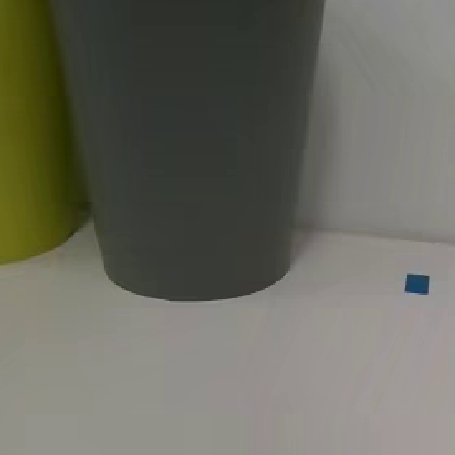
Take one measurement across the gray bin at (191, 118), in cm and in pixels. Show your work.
True span ≈ 16.3 cm
Edges: (77, 126), (303, 139)
Apparent span = √((303 - 77)² + (139 - 126)²) = 226 px
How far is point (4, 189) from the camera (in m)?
0.516
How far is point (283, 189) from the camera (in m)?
0.493
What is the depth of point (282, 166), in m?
0.481
